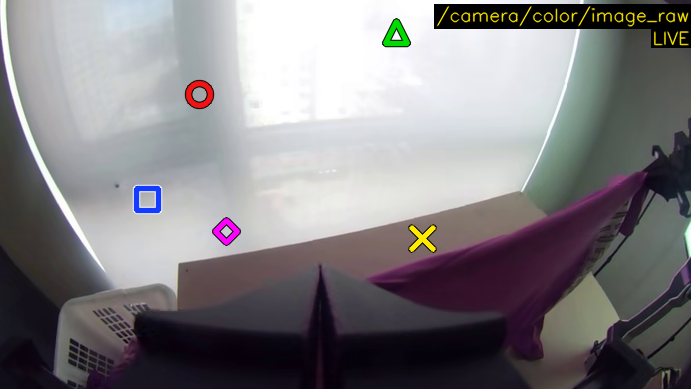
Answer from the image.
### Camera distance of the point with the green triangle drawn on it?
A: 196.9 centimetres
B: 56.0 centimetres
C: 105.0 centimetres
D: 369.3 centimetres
B: 56.0 centimetres

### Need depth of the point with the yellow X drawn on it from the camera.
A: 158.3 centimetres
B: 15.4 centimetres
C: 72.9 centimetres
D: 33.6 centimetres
C: 72.9 centimetres

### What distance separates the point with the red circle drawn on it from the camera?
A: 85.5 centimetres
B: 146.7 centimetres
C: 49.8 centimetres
C: 49.8 centimetres

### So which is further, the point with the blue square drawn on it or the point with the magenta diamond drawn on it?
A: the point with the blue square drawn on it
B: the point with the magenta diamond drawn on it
B: the point with the magenta diamond drawn on it

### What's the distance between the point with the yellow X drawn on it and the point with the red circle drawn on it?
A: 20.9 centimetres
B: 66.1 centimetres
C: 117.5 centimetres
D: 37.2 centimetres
B: 66.1 centimetres

